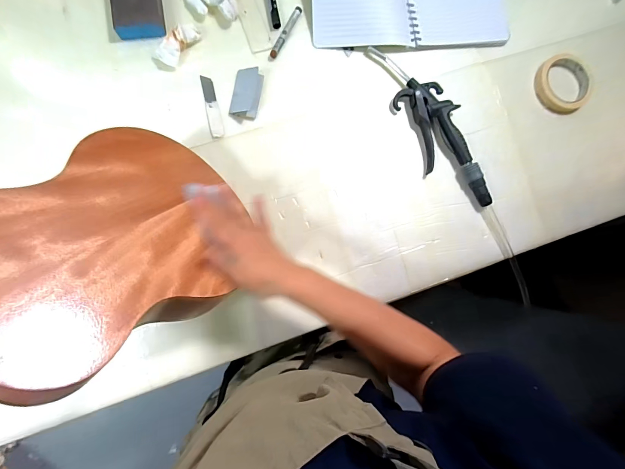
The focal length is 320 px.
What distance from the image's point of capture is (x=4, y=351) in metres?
0.222

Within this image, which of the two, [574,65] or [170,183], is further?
[574,65]

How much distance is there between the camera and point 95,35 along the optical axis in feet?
1.612

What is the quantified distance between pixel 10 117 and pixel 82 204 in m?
0.308

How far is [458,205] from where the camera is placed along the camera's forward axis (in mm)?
528

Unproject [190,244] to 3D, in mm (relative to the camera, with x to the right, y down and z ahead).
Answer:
(-134, 11, 351)

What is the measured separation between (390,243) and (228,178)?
27.4 centimetres

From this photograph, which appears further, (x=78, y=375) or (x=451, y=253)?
(x=451, y=253)

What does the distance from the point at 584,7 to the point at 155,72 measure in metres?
0.779

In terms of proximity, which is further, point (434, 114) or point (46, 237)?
point (434, 114)

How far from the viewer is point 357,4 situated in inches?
20.65

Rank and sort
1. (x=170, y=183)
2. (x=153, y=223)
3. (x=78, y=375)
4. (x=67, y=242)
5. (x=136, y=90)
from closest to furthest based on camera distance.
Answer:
(x=78, y=375)
(x=67, y=242)
(x=153, y=223)
(x=170, y=183)
(x=136, y=90)

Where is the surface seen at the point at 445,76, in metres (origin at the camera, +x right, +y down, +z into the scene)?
(0.235, -0.280, 0.565)

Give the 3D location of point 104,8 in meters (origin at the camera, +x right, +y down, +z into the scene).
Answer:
(-0.320, -0.348, 0.492)

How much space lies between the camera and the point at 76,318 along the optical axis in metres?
0.258

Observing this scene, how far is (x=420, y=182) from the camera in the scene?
526mm

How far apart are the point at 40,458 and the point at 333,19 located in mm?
1575

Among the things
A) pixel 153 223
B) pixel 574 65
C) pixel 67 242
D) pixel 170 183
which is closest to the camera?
pixel 67 242

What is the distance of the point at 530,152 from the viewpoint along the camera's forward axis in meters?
0.535

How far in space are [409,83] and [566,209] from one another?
1.105ft

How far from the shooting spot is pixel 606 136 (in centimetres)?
56.8

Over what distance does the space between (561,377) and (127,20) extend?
1406 millimetres

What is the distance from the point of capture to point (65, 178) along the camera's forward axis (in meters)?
0.302
